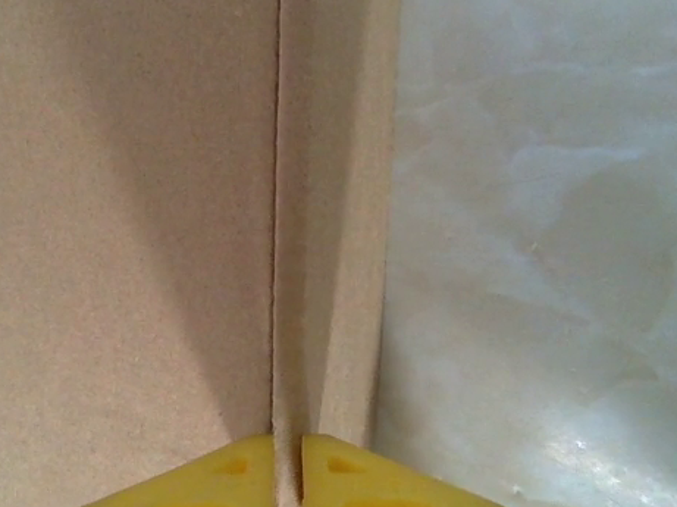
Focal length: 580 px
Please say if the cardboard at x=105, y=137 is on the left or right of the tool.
Left.
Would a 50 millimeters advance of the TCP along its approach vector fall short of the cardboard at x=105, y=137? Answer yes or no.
No.
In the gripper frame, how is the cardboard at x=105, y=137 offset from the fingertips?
Left 31 millimeters, up 47 millimeters, forward 26 millimeters.
